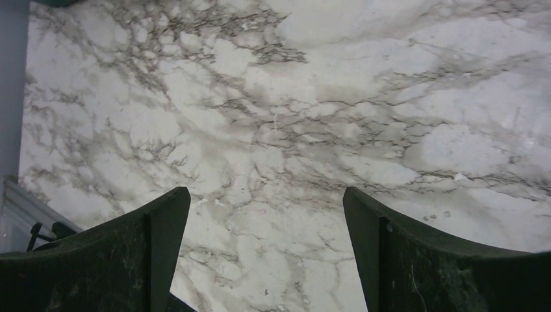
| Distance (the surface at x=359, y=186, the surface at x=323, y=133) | 0.069 meters |
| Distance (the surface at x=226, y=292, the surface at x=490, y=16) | 0.423 meters |
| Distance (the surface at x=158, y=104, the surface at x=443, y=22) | 0.356 meters |
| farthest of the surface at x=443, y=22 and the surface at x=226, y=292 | the surface at x=226, y=292 |
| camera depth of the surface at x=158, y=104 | 0.401 meters |
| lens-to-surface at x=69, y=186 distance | 0.514 meters |
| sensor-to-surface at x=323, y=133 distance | 0.307 meters |
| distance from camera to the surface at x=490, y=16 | 0.237 meters |
